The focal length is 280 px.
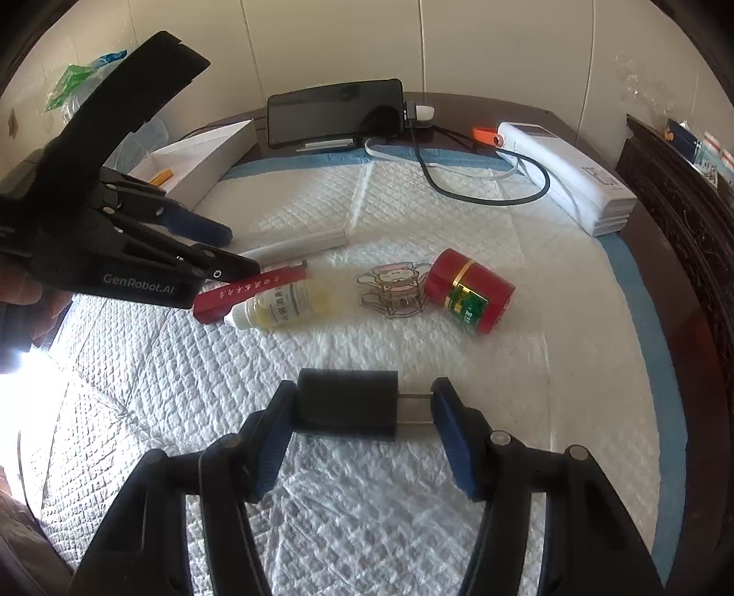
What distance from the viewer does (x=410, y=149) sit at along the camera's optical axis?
25.7 cm

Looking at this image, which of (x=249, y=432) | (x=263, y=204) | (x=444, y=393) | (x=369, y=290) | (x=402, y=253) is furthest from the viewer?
(x=263, y=204)

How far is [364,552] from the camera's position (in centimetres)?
8.3

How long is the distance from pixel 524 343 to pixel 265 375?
0.440 feet

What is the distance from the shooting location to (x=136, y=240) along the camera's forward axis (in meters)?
0.093

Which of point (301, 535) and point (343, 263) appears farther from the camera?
point (343, 263)

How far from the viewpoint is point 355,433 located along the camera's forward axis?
97 millimetres

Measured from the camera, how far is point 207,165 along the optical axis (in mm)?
250

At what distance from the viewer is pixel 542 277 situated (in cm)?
15.2

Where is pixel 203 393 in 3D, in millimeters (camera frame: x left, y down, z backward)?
(89, 46, -132)

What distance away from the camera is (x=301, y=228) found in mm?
198

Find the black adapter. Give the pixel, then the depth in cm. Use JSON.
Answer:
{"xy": [347, 404], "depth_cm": 10.1}

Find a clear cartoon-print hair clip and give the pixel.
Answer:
(392, 289)

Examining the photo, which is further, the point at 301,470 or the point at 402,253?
the point at 402,253

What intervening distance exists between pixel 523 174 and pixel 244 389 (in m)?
0.293

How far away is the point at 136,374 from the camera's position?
0.141 meters

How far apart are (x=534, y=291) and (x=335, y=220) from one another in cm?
14.4

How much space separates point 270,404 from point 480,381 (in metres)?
0.092

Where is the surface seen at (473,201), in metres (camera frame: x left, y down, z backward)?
(-0.084, -0.084, -0.198)

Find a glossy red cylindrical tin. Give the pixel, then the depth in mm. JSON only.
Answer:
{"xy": [468, 291], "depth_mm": 123}
